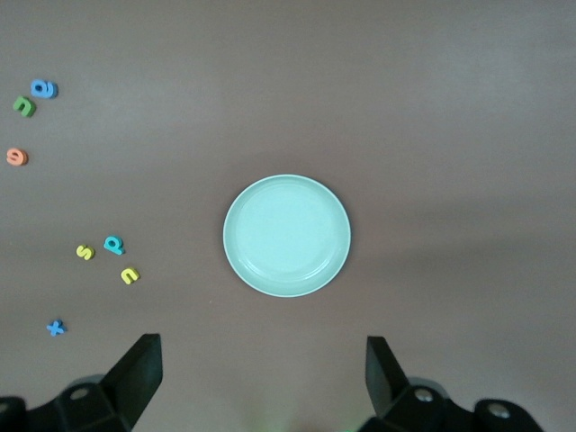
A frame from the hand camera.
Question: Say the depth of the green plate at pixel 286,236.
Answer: ~56.2cm

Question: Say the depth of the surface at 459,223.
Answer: ~55.5cm

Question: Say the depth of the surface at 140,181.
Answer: ~55.2cm

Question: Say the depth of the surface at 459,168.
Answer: ~53.7cm

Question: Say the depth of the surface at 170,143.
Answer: ~53.8cm

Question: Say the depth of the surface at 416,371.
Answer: ~61.0cm

